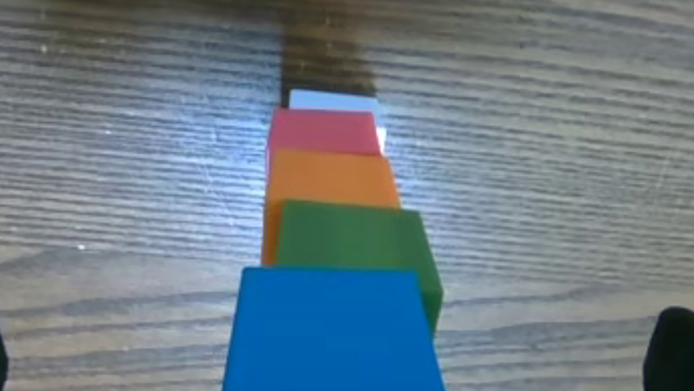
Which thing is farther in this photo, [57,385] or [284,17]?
[57,385]

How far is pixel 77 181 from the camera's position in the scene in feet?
0.661

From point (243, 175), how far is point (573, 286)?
0.116 meters

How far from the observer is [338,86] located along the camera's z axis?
19.3 cm

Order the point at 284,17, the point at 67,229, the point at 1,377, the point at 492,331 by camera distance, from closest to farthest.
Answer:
the point at 1,377
the point at 284,17
the point at 67,229
the point at 492,331

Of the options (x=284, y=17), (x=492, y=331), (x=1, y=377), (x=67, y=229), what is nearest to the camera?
(x=1, y=377)

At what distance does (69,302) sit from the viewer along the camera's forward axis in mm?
221

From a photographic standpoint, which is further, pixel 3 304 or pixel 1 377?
pixel 3 304

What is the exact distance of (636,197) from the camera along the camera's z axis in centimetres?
21.4

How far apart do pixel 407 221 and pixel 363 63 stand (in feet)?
0.267

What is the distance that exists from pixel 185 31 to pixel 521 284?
0.136m

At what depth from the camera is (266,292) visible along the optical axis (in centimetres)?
10.1

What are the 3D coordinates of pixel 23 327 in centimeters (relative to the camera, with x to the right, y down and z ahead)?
(-11.0, 4.4, 22.4)

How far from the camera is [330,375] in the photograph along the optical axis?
0.087m

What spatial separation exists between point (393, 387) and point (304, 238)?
0.122 ft

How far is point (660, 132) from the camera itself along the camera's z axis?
204 millimetres

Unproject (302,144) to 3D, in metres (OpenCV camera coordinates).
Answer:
(-0.010, -0.011, 0.148)

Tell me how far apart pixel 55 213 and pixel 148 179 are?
0.033 meters

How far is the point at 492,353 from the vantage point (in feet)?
0.781

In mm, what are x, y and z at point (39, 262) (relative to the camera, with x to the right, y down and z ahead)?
(-100, 22, 213)

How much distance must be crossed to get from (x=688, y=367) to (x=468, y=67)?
0.404ft

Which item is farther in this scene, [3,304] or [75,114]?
[3,304]

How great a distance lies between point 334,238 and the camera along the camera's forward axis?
0.117 metres
